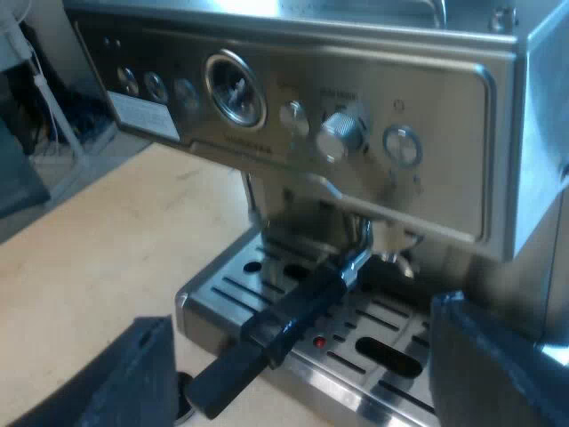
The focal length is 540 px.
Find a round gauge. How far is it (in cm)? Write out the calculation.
Pixel: (236, 88)
Endpoints: (215, 55), (255, 129)
Size in pixels = √((255 - 215)² + (129 - 55)²) = 84 px
Actual size ≈ 4.4 cm
Depth = focal length × actual size / size in pixels = 540 × 4.4 / 84 = 28.3 cm
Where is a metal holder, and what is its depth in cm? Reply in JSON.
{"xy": [353, 265], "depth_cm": 35.9}
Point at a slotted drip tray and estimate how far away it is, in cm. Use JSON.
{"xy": [356, 342], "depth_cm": 44.2}
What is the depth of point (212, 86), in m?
0.300
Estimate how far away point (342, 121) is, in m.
0.249
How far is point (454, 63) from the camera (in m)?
0.198
